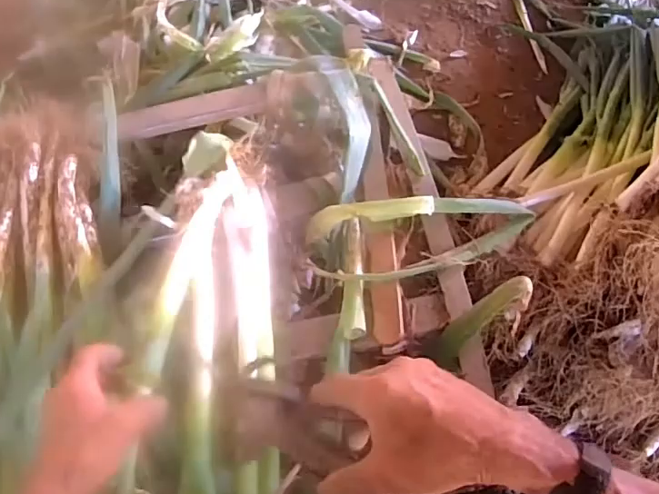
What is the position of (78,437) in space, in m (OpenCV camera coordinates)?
(-0.161, 0.126, 0.327)

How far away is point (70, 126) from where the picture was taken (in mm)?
671

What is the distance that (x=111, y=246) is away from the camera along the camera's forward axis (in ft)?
2.01

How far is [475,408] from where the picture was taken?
12.31 inches

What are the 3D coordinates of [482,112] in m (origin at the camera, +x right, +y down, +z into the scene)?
(0.305, -0.257, 1.041)

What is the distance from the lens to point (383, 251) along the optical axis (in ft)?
2.02

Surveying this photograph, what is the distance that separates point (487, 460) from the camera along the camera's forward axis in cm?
29.8

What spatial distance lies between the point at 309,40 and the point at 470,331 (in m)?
0.66

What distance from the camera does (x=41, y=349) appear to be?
1.647 ft

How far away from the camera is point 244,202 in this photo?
1.987 ft

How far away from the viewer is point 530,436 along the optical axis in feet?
0.97

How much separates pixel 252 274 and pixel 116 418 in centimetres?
24.7

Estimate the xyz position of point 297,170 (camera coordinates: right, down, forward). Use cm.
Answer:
(-5.0, -12.2, 88.9)

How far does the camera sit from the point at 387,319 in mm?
579
